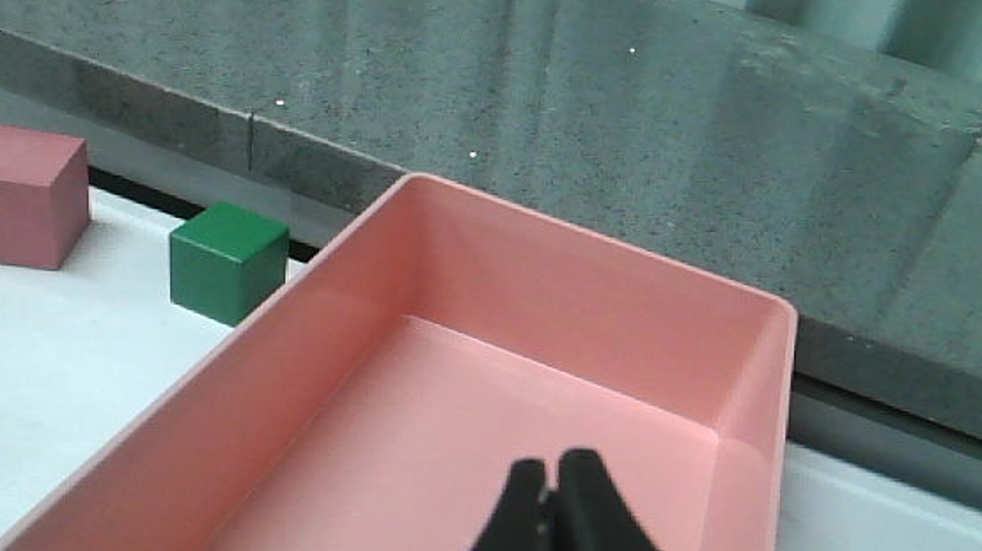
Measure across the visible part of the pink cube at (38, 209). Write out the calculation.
Physical span ≈ 8.3 cm
Endpoints: (38, 131), (38, 266)
Span in pixels = 266 − 131 = 135 px
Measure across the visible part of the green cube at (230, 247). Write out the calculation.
Physical span ≈ 6.6 cm
Endpoints: (205, 314), (244, 211)
Span in pixels = √((244 − 205)² + (314 − 211)²) = 110 px
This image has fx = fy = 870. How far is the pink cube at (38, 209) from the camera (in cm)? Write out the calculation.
Distance from the camera = focal length × physical span ÷ span in pixels = 870 × 8.3 ÷ 135 = 53.5 cm
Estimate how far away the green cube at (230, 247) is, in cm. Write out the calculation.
Distance from the camera = focal length × physical span ÷ span in pixels = 870 × 6.6 ÷ 110 = 52.2 cm
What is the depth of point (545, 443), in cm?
49.7
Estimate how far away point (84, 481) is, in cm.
29.5
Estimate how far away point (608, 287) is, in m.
0.513
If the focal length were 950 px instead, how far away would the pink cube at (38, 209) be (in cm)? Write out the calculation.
Distance from the camera = focal length × physical span ÷ span in pixels = 950 × 8.3 ÷ 135 = 58.4 cm
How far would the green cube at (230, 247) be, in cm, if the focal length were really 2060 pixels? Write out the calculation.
Distance from the camera = focal length × physical span ÷ span in pixels = 2060 × 6.6 ÷ 110 = 123.6 cm
